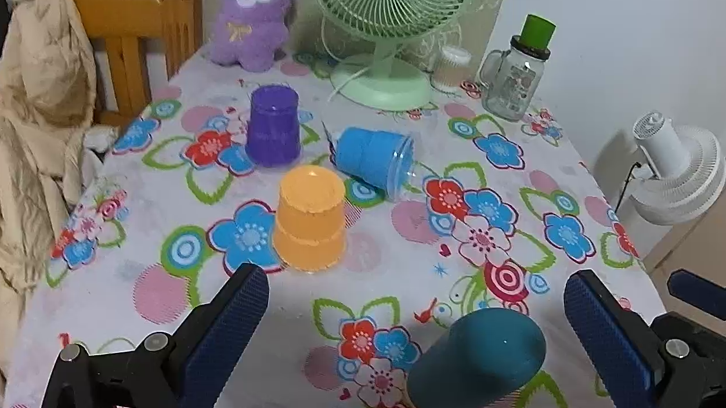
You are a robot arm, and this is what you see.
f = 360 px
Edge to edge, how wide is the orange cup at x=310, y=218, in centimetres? Approximately 5.8 centimetres.
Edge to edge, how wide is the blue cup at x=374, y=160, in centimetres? Approximately 6.4 centimetres.
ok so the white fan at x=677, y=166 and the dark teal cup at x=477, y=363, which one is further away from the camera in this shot The white fan.
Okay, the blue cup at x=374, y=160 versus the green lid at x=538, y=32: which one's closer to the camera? The blue cup.
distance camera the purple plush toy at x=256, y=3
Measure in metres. Approximately 0.485 metres.
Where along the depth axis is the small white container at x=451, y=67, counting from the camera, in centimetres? Approximately 62.2 centimetres.
